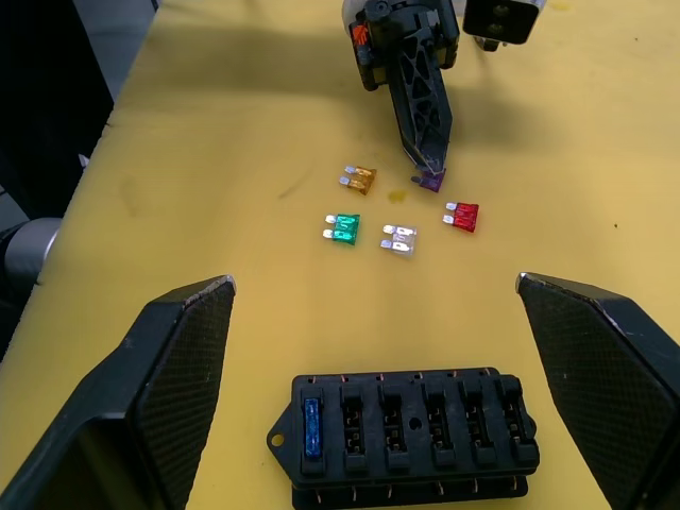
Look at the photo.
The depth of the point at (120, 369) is 6 centimeters.
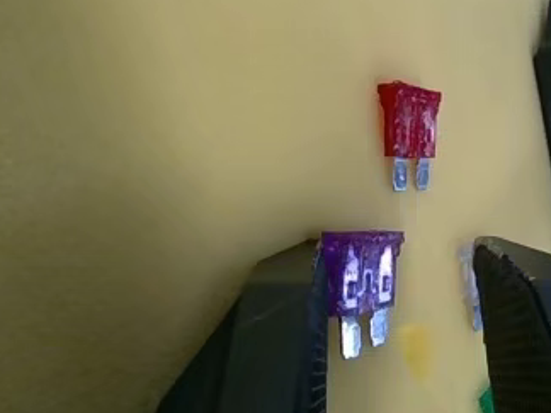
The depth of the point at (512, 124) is 17 centimeters.
